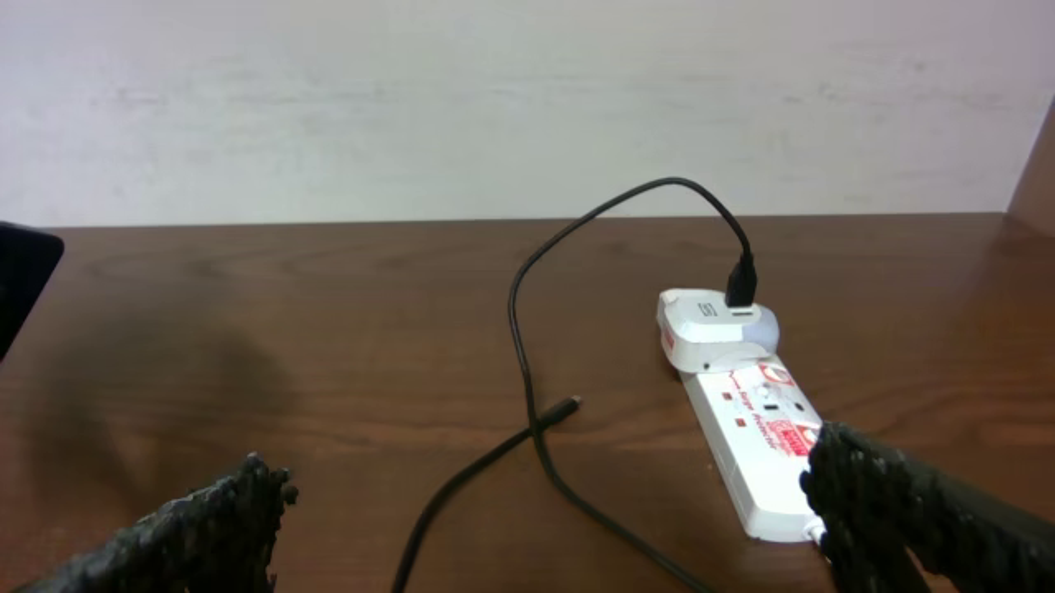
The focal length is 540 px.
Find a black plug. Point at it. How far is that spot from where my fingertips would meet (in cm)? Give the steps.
Where the fingertips would meet: at (521, 490), depth: about 9.5 cm
Black plug: at (742, 287), depth: about 33.8 cm
Ahead = object depth - fingertip depth = 33.8 - 9.5 = 24.3 cm
Right of the fingertips: about 14.0 cm
Down from the fingertips: about -3.9 cm
Straight-line distance = sqrt(ahead^2 + right^2 + down^2) = sqrt(24.3^2 + 14.0^2 + (-3.9)^2) = 28.3 cm
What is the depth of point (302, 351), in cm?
40.4
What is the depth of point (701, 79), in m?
0.53
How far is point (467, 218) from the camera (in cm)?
61.3
